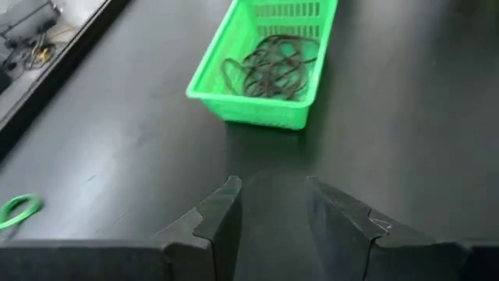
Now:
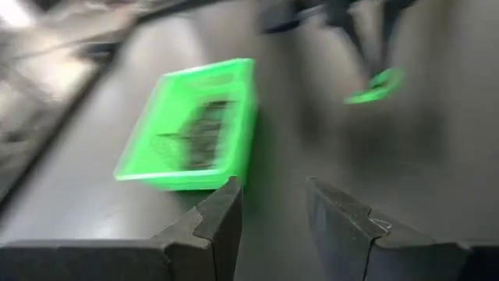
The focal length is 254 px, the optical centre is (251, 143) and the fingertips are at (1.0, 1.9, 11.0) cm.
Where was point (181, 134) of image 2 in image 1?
[243, 64]
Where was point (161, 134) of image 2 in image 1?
[227, 59]
